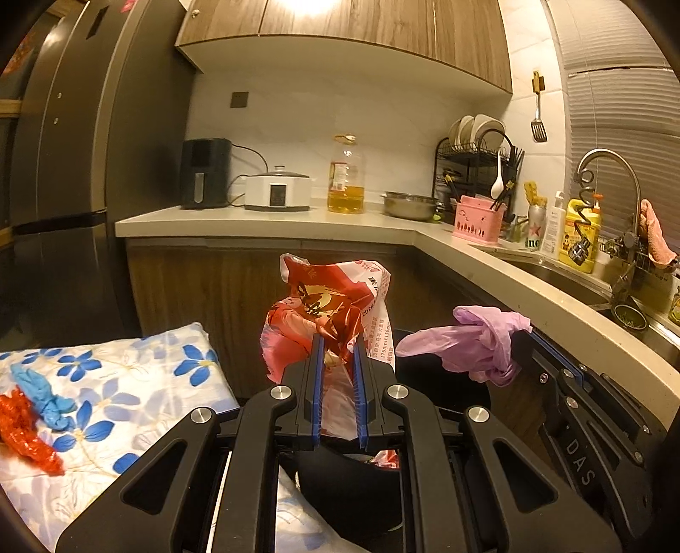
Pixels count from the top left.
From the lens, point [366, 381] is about 3 in away.
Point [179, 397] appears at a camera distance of 11 in.
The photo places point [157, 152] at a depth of 31 in.
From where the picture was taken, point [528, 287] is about 13 in away.
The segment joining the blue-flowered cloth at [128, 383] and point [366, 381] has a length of 15 in.
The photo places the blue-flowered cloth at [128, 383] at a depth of 11 in.
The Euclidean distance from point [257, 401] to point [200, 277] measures 31 in.
